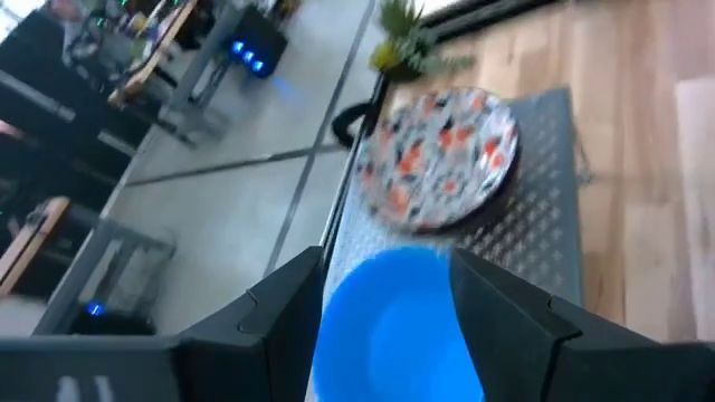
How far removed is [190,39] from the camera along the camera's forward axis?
143.63 inches

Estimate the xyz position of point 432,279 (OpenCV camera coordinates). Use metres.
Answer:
(0.050, 0.051, 0.246)

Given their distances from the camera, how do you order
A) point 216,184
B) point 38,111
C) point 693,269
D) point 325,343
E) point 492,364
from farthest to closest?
point 38,111
point 216,184
point 693,269
point 325,343
point 492,364

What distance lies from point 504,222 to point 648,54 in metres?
0.33

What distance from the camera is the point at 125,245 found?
113.65 inches

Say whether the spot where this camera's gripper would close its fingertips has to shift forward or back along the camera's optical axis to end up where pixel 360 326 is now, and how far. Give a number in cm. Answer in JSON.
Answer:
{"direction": "forward", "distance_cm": 15.1}

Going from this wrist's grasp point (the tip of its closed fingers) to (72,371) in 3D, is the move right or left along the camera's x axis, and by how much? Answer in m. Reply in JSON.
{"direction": "left", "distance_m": 0.038}

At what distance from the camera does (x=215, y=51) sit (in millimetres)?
3475

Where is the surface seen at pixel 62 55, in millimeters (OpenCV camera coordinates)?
(-2966, -1484, 3562)

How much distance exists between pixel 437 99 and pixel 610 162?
0.754ft

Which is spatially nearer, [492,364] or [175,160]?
[492,364]

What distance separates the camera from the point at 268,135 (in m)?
2.99

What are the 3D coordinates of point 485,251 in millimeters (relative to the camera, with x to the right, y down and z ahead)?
(95, 36, 273)

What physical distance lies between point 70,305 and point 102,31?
8.170ft

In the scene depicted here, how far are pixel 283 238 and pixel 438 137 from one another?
197.5cm

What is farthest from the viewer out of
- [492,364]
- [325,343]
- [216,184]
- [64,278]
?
[216,184]

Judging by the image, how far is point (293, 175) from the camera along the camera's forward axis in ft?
8.09

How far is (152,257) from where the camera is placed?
9.796 feet

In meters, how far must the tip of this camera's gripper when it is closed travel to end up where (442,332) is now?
0.16

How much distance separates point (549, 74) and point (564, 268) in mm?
355

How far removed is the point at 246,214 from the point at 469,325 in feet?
8.63

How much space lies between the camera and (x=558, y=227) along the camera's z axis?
0.815 feet

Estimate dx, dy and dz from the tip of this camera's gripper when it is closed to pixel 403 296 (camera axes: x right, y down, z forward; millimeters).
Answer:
(21, 47, 151)

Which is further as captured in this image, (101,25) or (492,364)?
(101,25)

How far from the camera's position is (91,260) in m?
2.61

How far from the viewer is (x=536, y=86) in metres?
0.49

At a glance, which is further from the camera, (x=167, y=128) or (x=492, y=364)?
(x=167, y=128)
